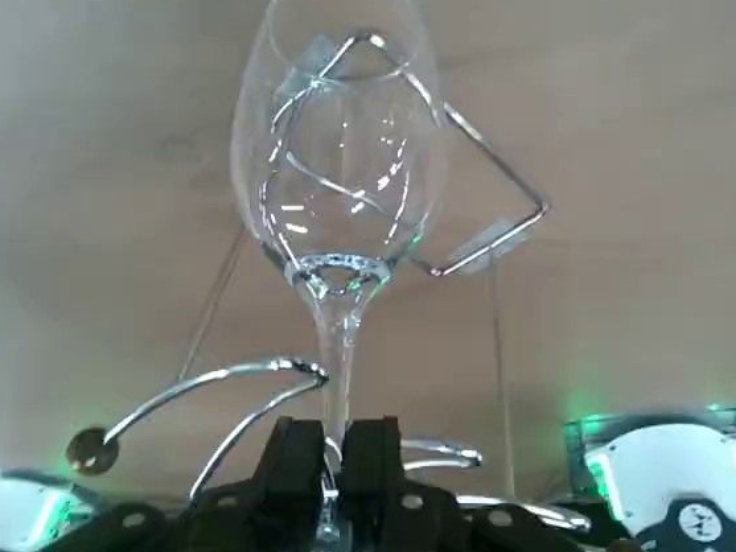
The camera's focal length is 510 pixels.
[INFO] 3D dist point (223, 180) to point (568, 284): 31.2 cm
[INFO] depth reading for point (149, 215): 44.2 cm
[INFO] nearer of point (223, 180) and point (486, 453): Point (223, 180)
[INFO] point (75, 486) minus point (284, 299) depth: 40.6 cm
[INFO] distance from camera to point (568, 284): 46.0 cm
